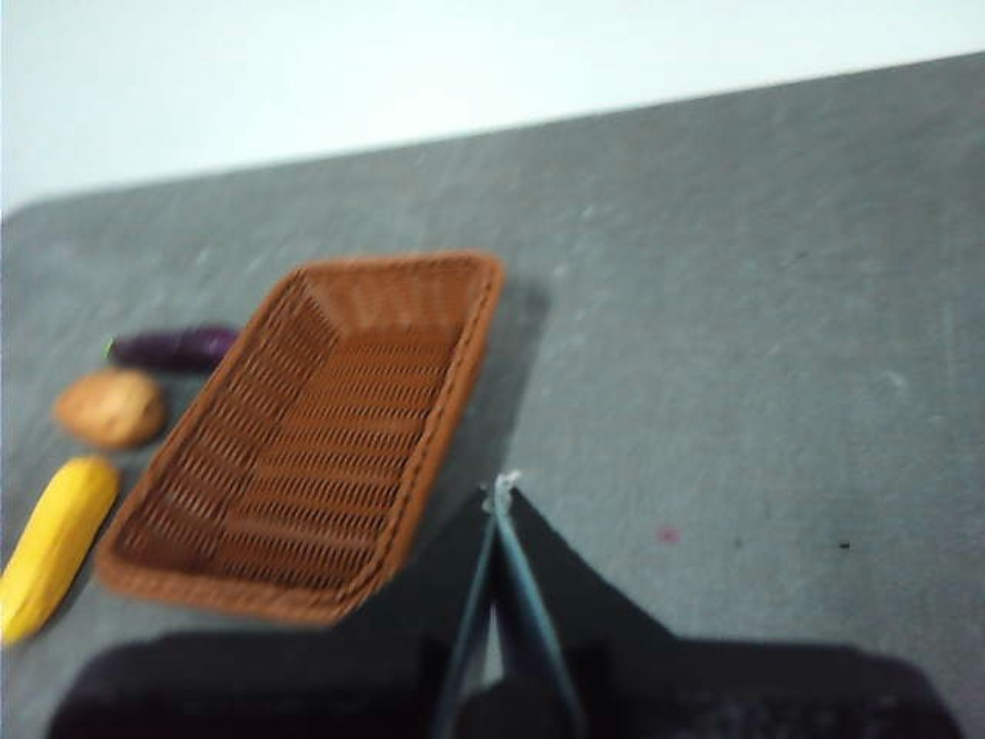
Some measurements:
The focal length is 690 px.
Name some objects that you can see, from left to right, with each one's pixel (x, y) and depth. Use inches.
1. yellow corn cob: [56, 539], 17.7 in
2. purple eggplant: [200, 348], 22.0 in
3. brown plastic basket: [297, 481], 18.3 in

